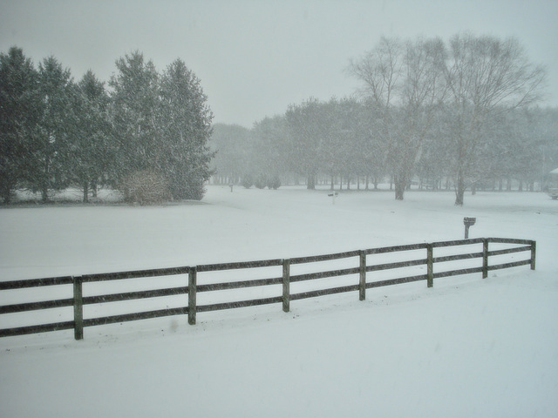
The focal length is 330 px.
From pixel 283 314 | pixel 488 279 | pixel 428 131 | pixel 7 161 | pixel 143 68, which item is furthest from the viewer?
pixel 428 131

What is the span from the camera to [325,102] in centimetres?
6456

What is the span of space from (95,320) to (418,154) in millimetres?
54016

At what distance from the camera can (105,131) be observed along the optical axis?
101 ft

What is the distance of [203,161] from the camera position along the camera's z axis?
110 ft

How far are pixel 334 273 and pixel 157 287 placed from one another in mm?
5217

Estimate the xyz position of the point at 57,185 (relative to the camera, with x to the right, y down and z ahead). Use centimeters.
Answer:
(-2033, -220, 3006)

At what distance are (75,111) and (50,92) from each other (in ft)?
8.35

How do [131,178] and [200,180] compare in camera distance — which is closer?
[131,178]

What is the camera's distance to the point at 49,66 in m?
30.6

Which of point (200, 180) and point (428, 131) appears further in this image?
point (428, 131)

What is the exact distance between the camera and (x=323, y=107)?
203 feet

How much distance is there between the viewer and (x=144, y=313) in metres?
6.19

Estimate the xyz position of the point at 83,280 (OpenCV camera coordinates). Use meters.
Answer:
(-3.43, 1.26, 5.75)

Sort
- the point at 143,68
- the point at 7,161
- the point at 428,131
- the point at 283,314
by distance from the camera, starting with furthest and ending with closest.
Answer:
1. the point at 428,131
2. the point at 143,68
3. the point at 7,161
4. the point at 283,314

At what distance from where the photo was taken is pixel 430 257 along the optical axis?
887cm

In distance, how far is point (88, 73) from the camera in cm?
3238

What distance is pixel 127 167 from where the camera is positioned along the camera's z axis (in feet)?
99.2

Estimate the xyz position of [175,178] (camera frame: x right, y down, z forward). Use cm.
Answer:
(-1000, -291, 3177)

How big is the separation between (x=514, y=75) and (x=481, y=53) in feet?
12.1

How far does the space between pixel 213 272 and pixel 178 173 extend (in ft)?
75.9

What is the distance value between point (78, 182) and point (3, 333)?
2970 cm

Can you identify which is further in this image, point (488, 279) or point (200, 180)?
point (200, 180)
